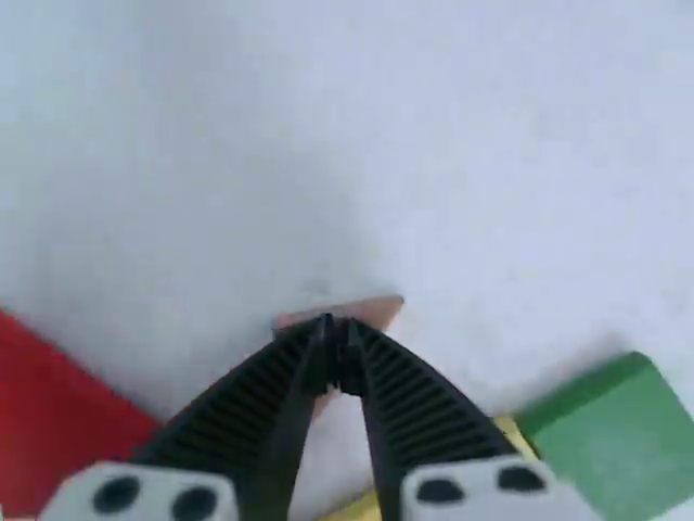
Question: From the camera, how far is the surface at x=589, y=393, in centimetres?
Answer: 12.2 centimeters or so.

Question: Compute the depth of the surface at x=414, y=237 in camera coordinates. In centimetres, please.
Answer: 12.8 centimeters, roughly.

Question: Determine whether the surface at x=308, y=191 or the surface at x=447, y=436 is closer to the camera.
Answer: The surface at x=447, y=436, by the look of it.

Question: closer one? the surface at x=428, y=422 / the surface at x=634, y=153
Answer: The closer one is the surface at x=428, y=422.

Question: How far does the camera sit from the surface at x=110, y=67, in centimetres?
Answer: Roughly 13.0 centimeters.

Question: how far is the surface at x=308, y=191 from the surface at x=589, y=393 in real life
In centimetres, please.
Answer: They're about 8.7 centimeters apart.

